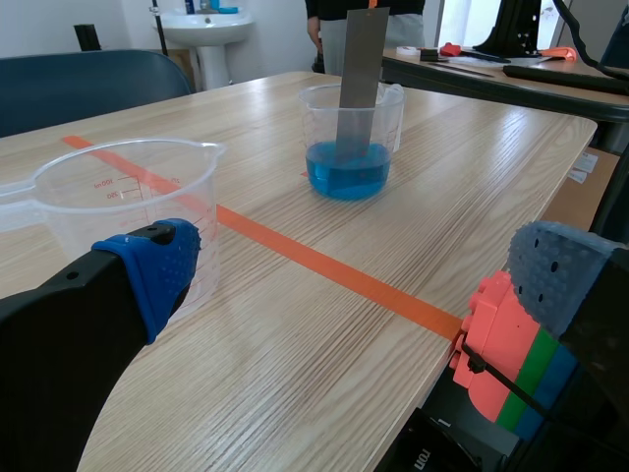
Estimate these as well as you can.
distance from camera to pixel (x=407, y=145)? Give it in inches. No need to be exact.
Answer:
19 in
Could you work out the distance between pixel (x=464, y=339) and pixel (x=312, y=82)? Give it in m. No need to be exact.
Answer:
0.70 m
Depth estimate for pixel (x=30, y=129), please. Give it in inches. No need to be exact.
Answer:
22 in
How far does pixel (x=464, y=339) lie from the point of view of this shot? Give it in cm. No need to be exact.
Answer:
21 cm
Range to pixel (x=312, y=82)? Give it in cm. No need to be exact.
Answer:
79 cm
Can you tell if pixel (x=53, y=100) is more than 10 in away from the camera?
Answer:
yes
